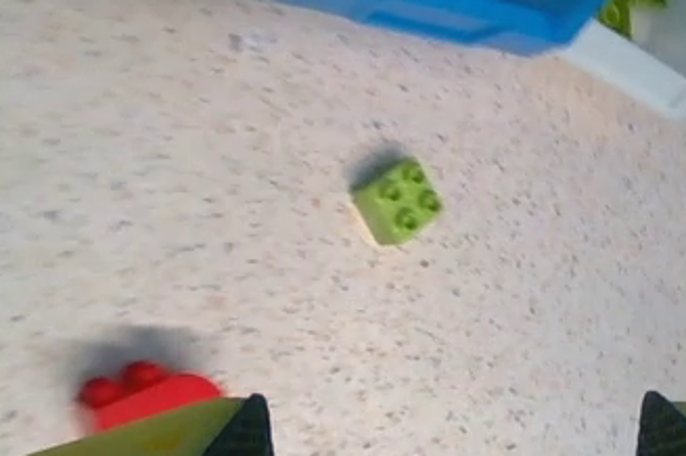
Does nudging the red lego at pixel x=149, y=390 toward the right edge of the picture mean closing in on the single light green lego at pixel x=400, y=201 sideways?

Yes

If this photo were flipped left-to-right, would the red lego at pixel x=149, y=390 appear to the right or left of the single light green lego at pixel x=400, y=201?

Right

